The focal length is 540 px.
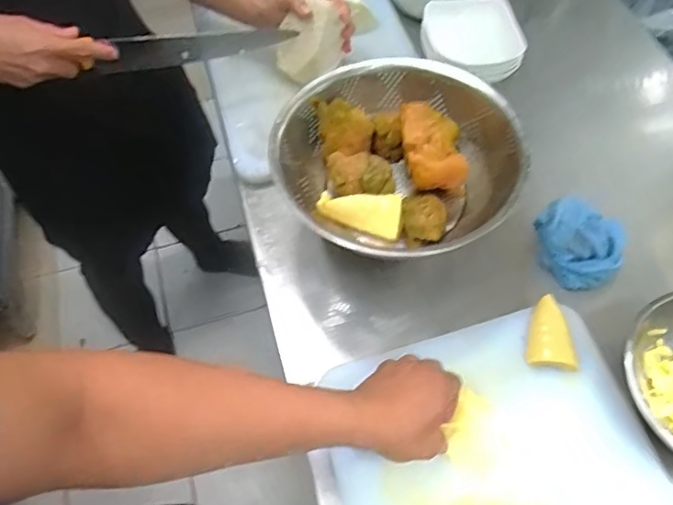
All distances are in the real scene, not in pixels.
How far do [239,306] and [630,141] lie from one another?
5.894 ft

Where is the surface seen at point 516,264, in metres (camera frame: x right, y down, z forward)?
(0.252, 0.017, 0.743)

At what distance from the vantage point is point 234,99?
0.861 m

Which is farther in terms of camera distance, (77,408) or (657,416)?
(657,416)

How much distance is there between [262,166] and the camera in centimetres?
79.8

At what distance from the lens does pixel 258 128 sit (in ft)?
2.775

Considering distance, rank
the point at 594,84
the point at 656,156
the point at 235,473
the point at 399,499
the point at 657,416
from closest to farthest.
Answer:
1. the point at 399,499
2. the point at 657,416
3. the point at 235,473
4. the point at 594,84
5. the point at 656,156

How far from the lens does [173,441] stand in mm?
403

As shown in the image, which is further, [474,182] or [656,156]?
[656,156]

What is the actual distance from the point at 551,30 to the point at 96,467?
180.1 centimetres

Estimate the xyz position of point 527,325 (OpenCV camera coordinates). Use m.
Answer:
(0.238, 0.091, 0.661)

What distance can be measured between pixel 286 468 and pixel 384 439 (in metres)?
1.050

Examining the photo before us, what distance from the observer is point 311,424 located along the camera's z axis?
46.3 centimetres

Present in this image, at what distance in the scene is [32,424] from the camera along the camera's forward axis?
1.157ft

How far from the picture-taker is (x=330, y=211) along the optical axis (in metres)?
0.658

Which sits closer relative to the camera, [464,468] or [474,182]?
[464,468]

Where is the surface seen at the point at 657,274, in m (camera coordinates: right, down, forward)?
(0.488, 0.034, 0.798)

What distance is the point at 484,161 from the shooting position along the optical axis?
0.696m

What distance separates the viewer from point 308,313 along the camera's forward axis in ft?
2.332

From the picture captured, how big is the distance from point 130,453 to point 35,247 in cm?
137.0

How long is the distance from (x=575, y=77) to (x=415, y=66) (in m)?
1.508

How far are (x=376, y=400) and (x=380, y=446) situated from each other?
0.041 metres

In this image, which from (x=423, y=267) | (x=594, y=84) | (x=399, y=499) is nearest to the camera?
(x=399, y=499)
